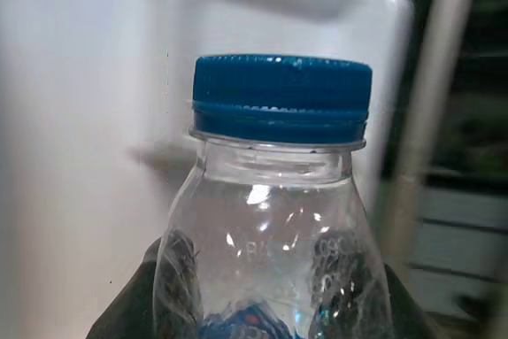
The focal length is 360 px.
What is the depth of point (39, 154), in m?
0.214
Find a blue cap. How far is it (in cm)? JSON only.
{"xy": [281, 85], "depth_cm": 5.7}
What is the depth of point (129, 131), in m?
0.235
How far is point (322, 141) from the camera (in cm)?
6.2
